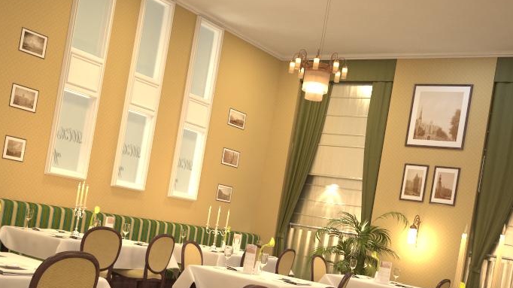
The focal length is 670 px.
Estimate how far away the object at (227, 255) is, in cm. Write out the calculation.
Opposite edges: (230, 245), (226, 269)
Actual span ≈ 23.0 cm
Span in the image = √((230 − 226)² + (269 − 245)²) = 24 px
Distance from the camera = focal length × actual span ÷ span in the image = 670 × 23.0 ÷ 24 = 642.1 cm
